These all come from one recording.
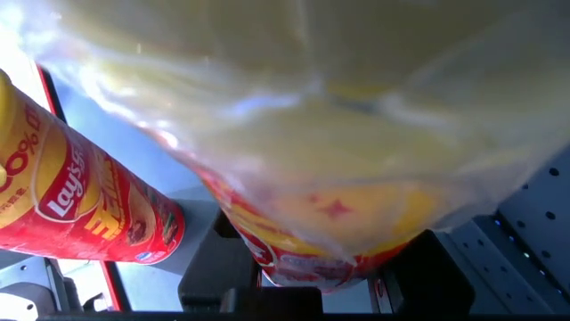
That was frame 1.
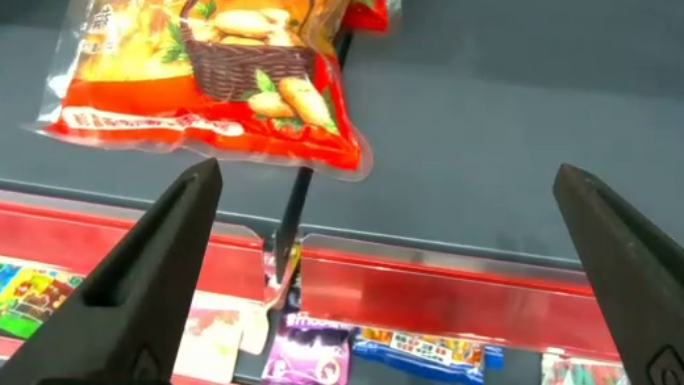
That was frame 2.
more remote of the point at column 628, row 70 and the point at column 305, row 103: the point at column 628, row 70
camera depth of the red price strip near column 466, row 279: 7.5 in
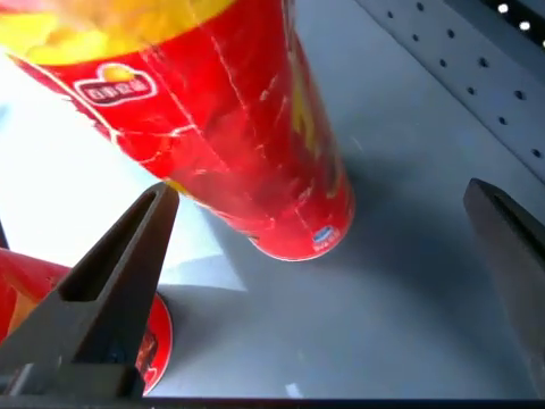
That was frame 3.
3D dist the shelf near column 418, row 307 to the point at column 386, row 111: 4.7 in
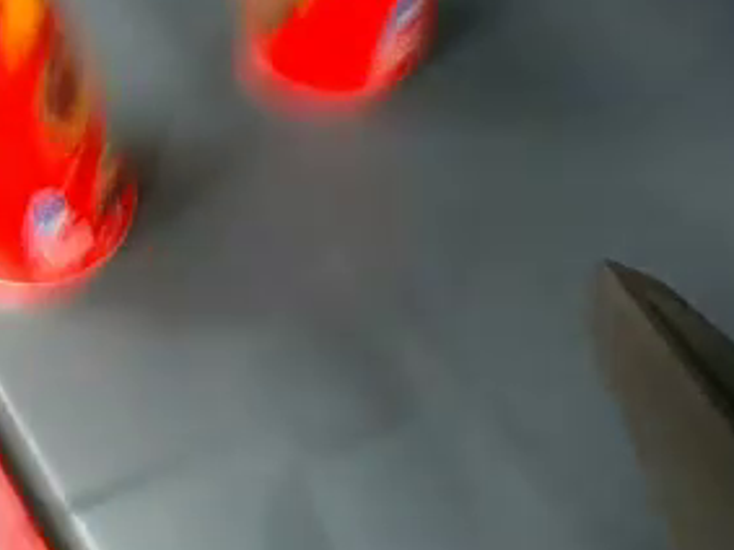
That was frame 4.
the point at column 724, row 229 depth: 12.0 in
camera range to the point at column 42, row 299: 10.4 in
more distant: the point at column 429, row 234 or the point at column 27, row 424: the point at column 429, row 234
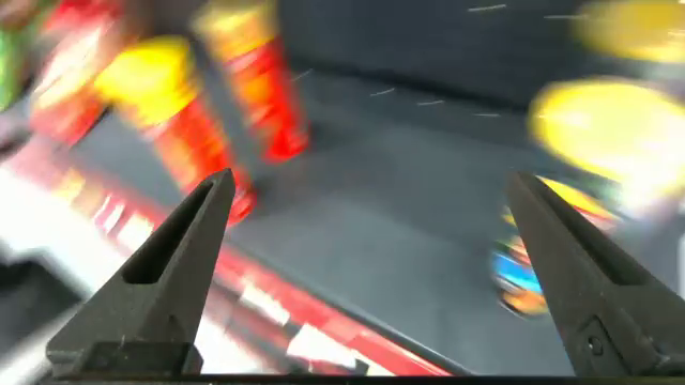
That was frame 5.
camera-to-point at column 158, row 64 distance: 11.6 in
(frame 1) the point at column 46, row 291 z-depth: 14.9 in
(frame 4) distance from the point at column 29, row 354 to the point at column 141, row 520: 2.6 in
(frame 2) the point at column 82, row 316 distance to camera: 3.0 in
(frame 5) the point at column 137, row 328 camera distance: 2.6 in
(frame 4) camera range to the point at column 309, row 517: 9.7 in
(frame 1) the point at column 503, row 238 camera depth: 9.7 in
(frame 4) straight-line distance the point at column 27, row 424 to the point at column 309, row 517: 3.6 in
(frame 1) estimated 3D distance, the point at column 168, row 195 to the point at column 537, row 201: 12.7 in
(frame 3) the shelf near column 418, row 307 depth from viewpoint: 7.5 in
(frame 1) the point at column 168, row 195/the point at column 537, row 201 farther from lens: the point at column 168, row 195
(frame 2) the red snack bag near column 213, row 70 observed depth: 8.2 in
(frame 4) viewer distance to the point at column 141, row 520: 9.4 in
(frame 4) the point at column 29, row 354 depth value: 10.1 in
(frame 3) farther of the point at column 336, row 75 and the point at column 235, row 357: the point at column 336, row 75
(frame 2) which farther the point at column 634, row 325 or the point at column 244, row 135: the point at column 244, row 135
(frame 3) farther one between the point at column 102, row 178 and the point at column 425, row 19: the point at column 102, row 178
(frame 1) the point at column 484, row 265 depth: 10.2 in
